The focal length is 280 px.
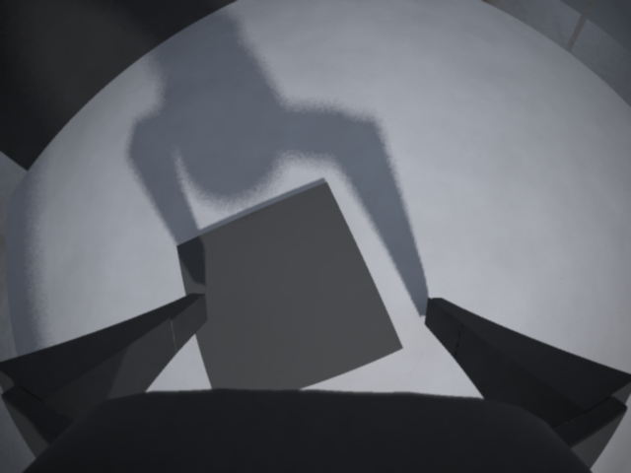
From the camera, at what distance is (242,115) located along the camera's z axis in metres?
0.190

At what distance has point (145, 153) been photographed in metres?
0.193

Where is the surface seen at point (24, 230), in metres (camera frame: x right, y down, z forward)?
(-0.337, -0.007, 0.196)

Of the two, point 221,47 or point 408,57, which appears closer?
point 408,57

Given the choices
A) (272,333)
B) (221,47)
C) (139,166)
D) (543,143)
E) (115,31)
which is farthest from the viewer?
(115,31)

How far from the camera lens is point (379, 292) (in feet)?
0.439

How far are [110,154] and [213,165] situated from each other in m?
0.127

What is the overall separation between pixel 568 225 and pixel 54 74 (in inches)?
26.17

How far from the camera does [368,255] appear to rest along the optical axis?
0.463 feet

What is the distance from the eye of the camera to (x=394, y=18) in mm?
226

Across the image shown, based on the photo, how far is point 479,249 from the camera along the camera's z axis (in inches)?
5.27

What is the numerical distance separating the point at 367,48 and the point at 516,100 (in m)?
0.136

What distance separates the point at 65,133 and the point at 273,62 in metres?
0.292

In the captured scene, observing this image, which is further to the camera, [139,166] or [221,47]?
[221,47]

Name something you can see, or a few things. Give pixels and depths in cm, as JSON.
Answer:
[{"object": "tile", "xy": [286, 297], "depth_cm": 13.6}]

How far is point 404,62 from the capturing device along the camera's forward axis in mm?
194

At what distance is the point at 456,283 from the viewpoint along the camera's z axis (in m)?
0.130

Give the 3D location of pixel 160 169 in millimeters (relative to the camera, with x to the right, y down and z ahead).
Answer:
(-116, -50, 183)
